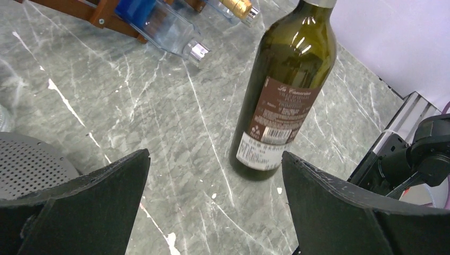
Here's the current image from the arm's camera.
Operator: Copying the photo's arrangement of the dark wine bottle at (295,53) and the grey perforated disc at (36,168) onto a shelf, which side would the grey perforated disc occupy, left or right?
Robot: left
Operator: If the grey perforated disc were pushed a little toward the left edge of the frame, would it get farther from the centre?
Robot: yes
